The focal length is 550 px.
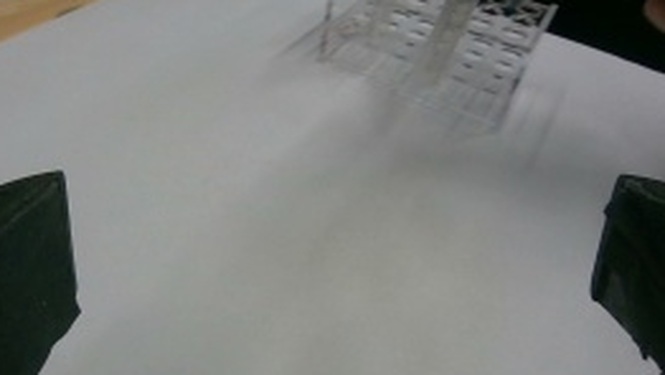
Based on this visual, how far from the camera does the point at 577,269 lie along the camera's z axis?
0.335m

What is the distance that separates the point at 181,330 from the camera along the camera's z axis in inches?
10.30

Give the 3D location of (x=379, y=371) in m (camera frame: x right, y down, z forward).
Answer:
(0.022, 0.087, 0.265)

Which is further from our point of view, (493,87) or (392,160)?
(493,87)

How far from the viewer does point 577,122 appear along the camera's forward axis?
1.472 feet

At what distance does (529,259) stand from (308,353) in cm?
14.8

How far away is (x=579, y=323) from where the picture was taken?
307 mm

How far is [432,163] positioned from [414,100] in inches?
2.92

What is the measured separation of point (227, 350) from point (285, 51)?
0.920 ft

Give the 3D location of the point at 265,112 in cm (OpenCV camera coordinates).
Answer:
(-4.9, -5.4, 39.6)

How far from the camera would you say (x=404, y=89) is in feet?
1.460

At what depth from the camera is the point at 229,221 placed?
1.039ft

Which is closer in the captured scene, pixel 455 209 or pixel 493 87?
pixel 455 209

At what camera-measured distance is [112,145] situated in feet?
1.135

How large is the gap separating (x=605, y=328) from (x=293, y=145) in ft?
0.692

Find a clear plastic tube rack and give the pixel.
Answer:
(435, 29)

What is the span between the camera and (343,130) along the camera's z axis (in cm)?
39.6

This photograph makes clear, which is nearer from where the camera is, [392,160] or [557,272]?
[557,272]
